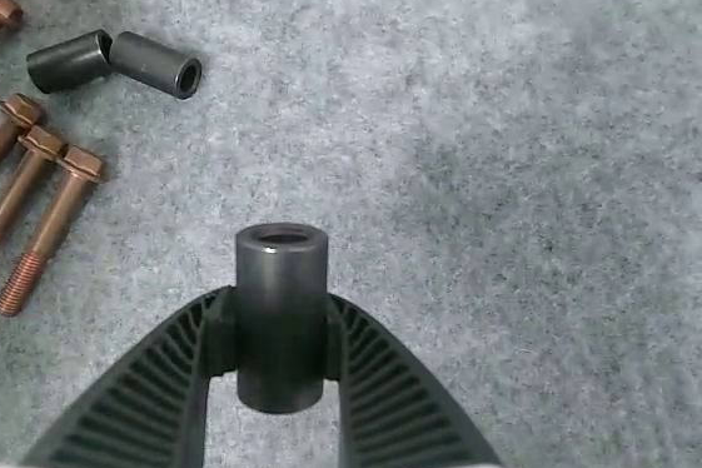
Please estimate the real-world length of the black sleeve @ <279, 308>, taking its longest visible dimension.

approx. 0.041 metres

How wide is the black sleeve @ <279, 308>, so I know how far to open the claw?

approx. 0.019 metres

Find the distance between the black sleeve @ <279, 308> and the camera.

approx. 0.115 metres

